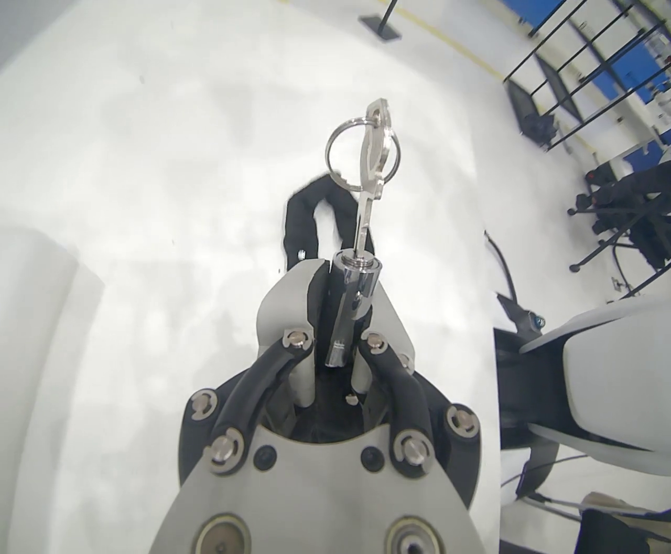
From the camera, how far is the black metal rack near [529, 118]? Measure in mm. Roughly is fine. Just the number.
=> 2137
